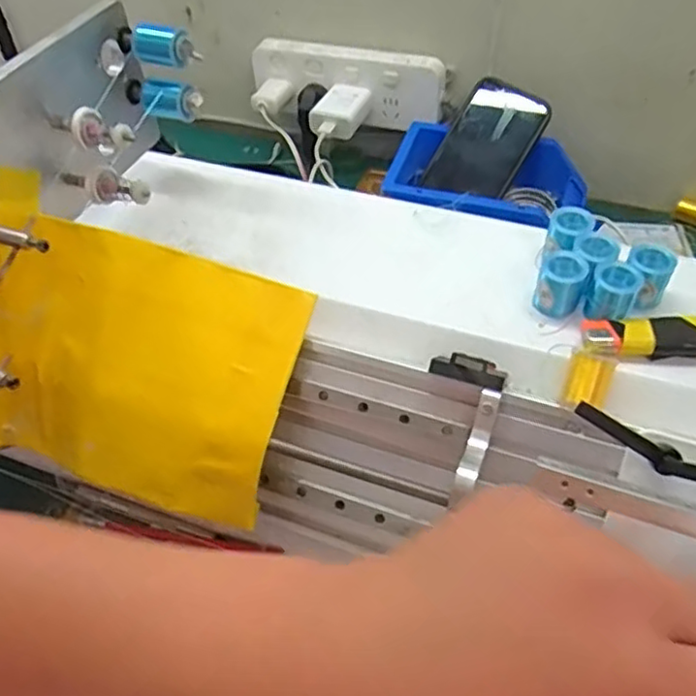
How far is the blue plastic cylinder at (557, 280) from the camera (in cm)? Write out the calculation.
Edges: (570, 250), (552, 318)
Actual size ≈ 4.1 cm
Apparent size = √((570 - 552)² + (318 - 250)²) = 70 px
Focal length ≈ 650 px
Depth = focal length × actual size / apparent size = 650 × 4.1 / 70 = 38.1 cm
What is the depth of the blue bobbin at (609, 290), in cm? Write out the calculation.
Edges: (590, 287), (642, 286)
Actual size ≈ 3.0 cm
Apparent size = √((642 - 590)² + (287 - 286)²) = 52 px
Depth = focal length × actual size / apparent size = 650 × 3.0 / 52 = 37.5 cm
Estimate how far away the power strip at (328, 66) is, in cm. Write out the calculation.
Edges: (253, 76), (442, 99)
Actual size ≈ 19.6 cm
Apparent size = √((442 - 253)² + (99 - 76)²) = 190 px
Depth = focal length × actual size / apparent size = 650 × 19.6 / 190 = 67.1 cm
